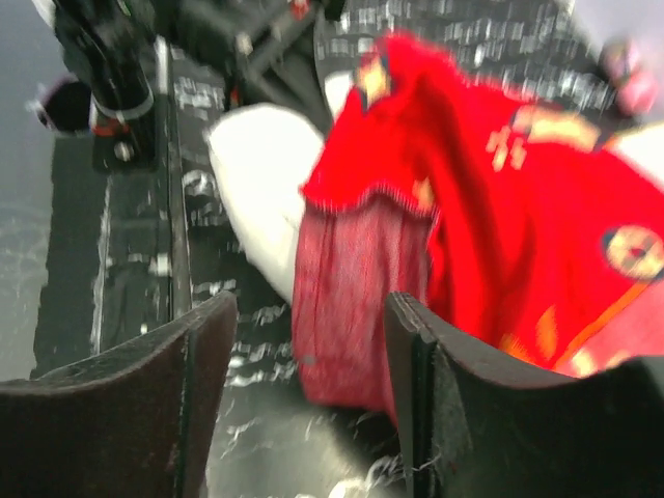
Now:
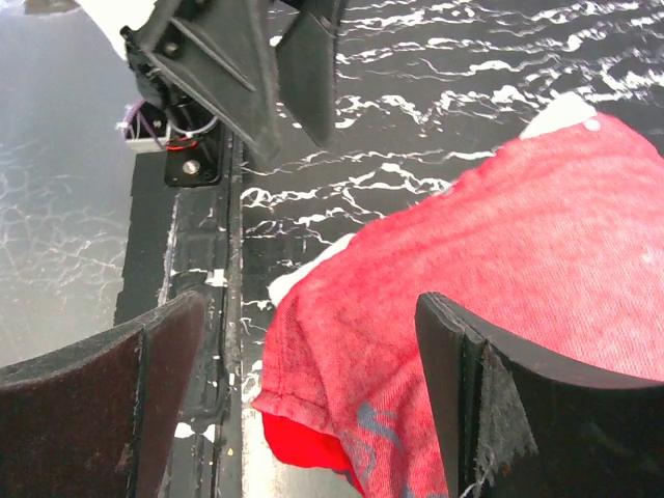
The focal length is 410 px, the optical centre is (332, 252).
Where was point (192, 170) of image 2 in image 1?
[125, 156]
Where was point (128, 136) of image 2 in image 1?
[42, 120]
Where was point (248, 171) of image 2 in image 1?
[188, 158]
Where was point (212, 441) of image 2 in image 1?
hidden
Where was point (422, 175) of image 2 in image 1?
hidden
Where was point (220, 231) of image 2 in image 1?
[161, 219]
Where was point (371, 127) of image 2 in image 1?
hidden
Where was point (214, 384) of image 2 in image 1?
hidden
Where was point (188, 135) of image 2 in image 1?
[119, 118]
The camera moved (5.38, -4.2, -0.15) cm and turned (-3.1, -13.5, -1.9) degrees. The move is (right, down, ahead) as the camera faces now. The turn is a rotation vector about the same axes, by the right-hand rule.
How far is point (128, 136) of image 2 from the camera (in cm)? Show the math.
In image 1: (42, 120)
Lens distortion: small
Without the rotation = (42, 120) rotated by (3.1, 13.5, 1.9) degrees = (169, 106)
Parallax in x = 169 - 128 = 41 px
Pixels from centre = 169 - 332 = -163 px
Depth = (focal length × move right - pixels from centre × move ahead) / parallax = (410 × 5.38 - (-163) × (-0.15)) / 41 = (2205.8 - 24.45) / 41 = 2181.35 / 41 = 53.2 cm
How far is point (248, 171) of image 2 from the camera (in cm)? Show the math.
In image 1: (188, 158)
Lens distortion: small
Without the rotation = (188, 158) rotated by (3.1, 13.5, 1.9) degrees = (292, 137)
Parallax in x = 292 - 248 = 44 px
Pixels from centre = 292 - 332 = -40 px
Depth = (focal length × move right - pixels from centre × move ahead) / parallax = (410 × 5.38 - (-40) × (-0.15)) / 44 = (2205.8 - 6) / 44 = 2199.8 / 44 = 50.0 cm
